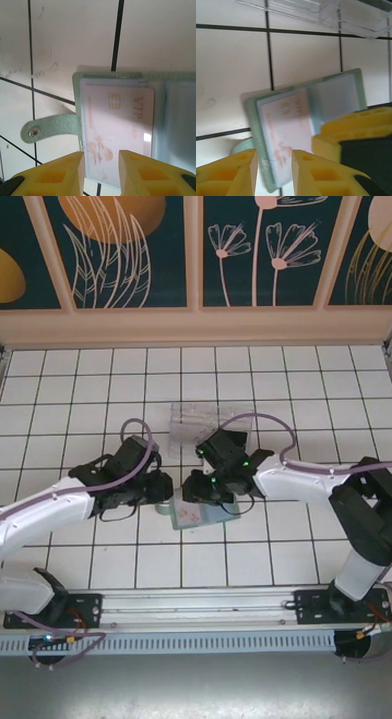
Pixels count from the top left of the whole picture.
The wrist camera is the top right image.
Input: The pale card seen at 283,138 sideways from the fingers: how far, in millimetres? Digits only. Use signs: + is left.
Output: -11
